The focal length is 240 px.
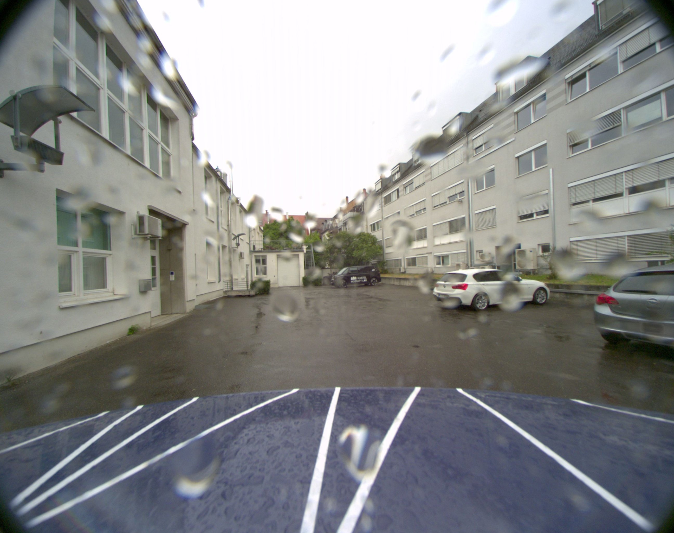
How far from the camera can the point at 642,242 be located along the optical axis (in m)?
11.0

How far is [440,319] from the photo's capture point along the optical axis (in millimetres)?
7670

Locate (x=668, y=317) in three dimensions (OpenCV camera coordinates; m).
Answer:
(4.80, 0.71, 3.45)

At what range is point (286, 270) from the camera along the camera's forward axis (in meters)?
26.9

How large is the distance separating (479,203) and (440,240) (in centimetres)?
539

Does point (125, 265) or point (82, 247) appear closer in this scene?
point (82, 247)

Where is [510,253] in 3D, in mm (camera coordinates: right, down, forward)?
(13205, -1223, 18189)

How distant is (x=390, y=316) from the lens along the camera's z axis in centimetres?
817

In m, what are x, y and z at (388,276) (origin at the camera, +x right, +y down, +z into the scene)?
(5.43, 0.77, 25.86)

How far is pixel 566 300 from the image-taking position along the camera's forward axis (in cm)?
915

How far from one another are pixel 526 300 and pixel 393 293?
302 inches

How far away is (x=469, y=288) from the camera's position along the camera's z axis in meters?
8.01

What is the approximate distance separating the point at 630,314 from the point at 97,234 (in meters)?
11.0

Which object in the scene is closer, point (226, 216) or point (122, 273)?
point (122, 273)

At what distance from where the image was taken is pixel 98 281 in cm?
584

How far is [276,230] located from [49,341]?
2107 inches

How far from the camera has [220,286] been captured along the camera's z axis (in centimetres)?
1515

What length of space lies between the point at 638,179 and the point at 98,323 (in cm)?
2059

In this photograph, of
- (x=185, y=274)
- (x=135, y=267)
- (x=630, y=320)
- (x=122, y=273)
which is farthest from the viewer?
(x=185, y=274)

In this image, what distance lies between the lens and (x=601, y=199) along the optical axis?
1225 centimetres

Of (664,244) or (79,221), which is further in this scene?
(664,244)

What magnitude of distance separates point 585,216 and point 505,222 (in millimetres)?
4353

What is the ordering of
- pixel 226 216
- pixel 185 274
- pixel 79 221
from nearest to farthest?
pixel 79 221, pixel 185 274, pixel 226 216
